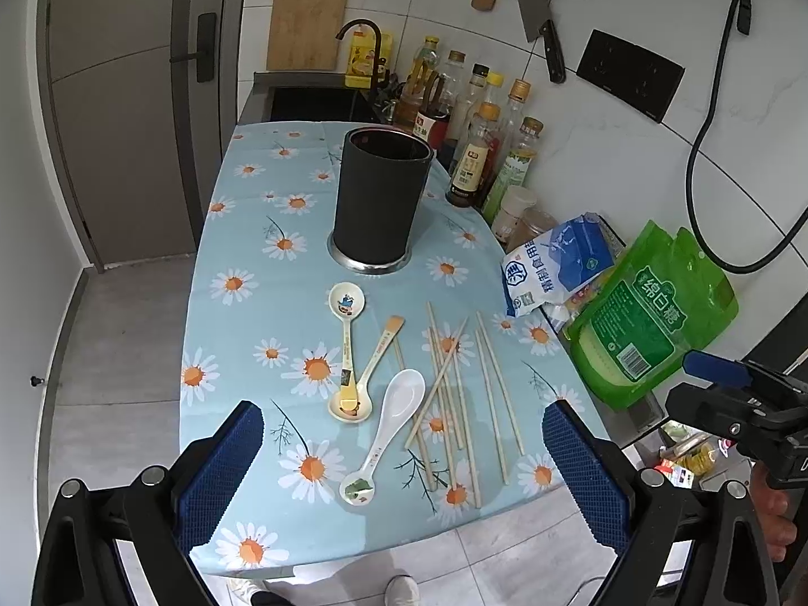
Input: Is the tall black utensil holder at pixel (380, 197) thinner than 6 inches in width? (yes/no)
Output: Yes.
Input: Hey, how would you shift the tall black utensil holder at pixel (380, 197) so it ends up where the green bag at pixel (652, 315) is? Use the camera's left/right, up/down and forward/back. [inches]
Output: Right by 12.4 inches / down by 5.2 inches / back by 1.9 inches.
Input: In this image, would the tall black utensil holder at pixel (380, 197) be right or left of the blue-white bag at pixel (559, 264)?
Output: Left.
